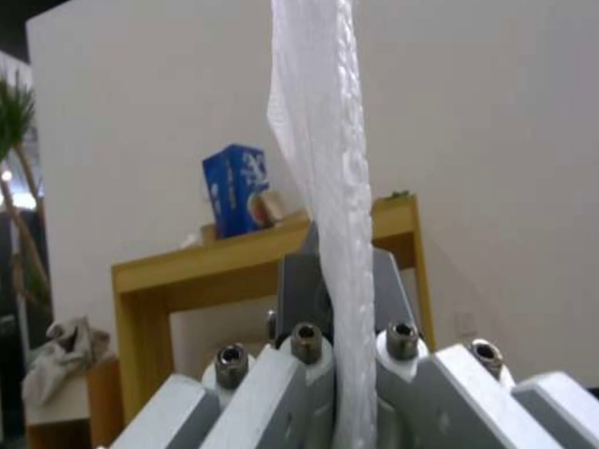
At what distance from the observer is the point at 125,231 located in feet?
6.897

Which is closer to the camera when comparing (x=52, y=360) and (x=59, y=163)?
(x=52, y=360)

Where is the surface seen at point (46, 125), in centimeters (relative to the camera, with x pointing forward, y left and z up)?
(225.0, 151.7, 44.3)

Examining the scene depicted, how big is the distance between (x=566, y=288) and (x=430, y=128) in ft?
2.677

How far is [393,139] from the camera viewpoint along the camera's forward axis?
6.113 ft

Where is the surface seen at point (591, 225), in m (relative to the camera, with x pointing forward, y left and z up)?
(1.671, -1.299, -0.004)

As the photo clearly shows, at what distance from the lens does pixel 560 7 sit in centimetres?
171.3

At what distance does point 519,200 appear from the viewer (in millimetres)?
1737

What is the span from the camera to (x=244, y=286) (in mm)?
1759

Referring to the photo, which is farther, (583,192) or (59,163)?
(59,163)

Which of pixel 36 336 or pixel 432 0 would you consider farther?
pixel 36 336

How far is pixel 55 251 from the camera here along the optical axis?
87.13 inches

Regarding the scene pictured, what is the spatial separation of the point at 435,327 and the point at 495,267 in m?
0.346

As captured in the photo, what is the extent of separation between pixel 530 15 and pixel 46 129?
103.65 inches

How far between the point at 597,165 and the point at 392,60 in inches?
38.43

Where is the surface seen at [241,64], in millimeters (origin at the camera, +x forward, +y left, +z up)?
(1964, 300, 618)

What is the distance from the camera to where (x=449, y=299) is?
1798mm

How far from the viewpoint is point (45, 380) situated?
1.592m

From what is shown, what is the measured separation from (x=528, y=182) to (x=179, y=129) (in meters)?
1.741

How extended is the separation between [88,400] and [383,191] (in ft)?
4.948

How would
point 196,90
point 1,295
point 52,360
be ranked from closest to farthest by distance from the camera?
point 52,360, point 196,90, point 1,295

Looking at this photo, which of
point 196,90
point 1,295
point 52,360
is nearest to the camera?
point 52,360

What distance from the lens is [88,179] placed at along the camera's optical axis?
2170mm
